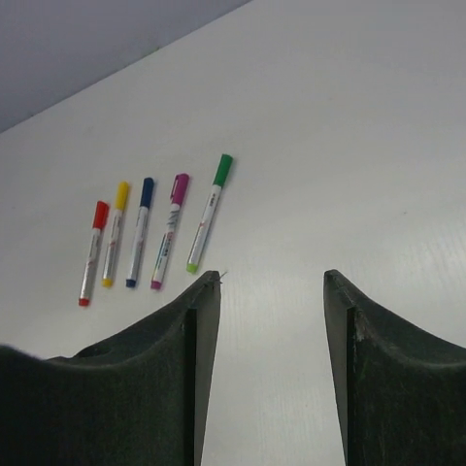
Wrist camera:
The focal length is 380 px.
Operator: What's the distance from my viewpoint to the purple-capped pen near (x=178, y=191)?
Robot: 445 mm
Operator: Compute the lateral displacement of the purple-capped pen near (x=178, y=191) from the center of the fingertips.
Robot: Left: 111 mm
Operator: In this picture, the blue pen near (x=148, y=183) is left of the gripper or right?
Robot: Left
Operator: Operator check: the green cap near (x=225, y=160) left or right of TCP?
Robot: Left
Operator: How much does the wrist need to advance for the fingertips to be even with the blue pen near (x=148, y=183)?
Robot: 269 mm
